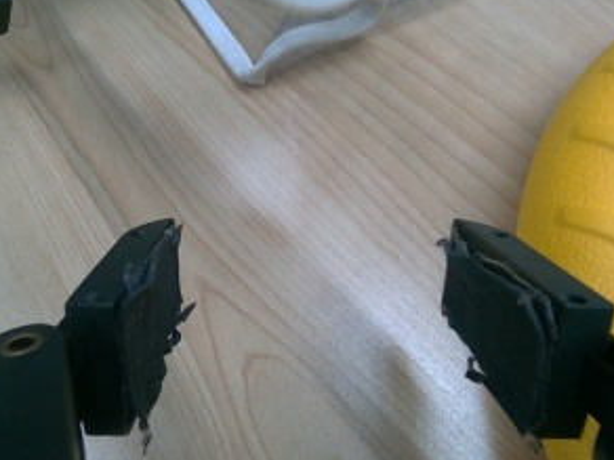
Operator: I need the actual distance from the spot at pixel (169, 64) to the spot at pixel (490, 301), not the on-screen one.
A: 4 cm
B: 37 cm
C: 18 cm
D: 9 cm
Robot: C
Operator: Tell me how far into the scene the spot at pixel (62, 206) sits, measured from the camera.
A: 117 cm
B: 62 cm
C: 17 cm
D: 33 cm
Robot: C
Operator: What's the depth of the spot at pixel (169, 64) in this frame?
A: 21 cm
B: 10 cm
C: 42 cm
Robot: A
